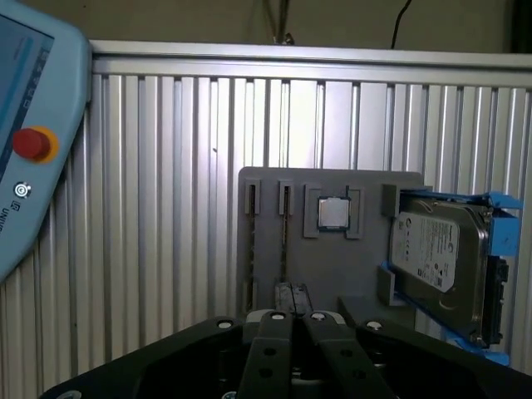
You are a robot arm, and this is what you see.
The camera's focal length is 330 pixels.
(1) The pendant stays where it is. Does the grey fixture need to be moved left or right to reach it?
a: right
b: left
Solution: b
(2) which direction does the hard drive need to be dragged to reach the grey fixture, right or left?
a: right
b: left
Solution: b
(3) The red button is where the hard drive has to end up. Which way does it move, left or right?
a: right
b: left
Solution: b
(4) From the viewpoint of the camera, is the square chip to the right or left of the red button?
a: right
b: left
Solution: a
